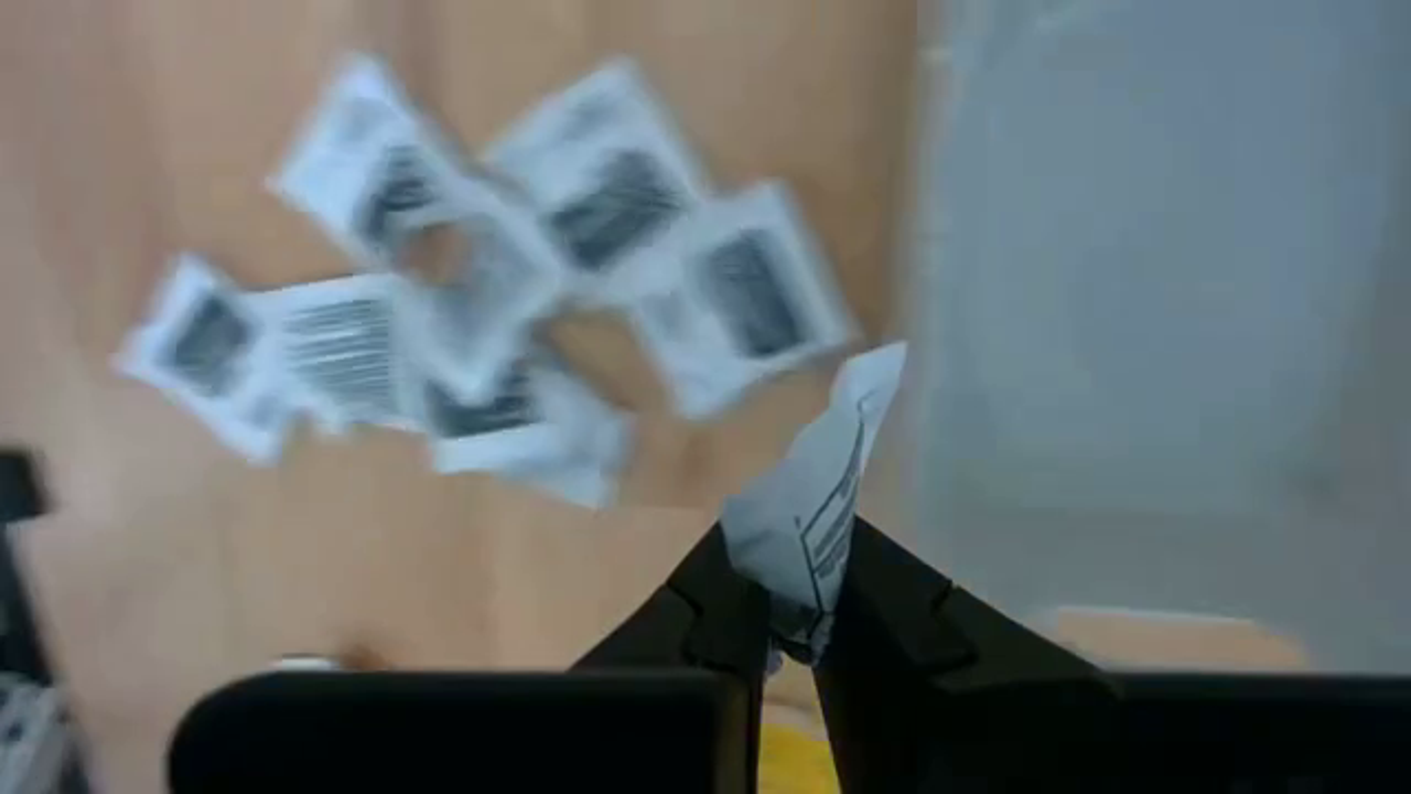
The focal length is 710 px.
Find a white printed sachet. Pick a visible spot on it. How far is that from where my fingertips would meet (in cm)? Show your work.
Where the fingertips would meet: at (777, 521), depth: about 10.9 cm
White printed sachet: at (199, 351), depth: about 22.8 cm
Forward = object depth - fingertip depth = 22.8 - 10.9 = 11.9 cm
Right of the fingertips: about -17.5 cm
Down from the fingertips: about -3.4 cm
Total distance = sqrt(forward^2 + right^2 + down^2) = sqrt(11.9^2 + (-17.5)^2 + (-3.4)^2) = 21.4 cm
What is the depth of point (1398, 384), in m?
0.195
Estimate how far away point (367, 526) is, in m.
0.245
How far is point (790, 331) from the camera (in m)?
0.208
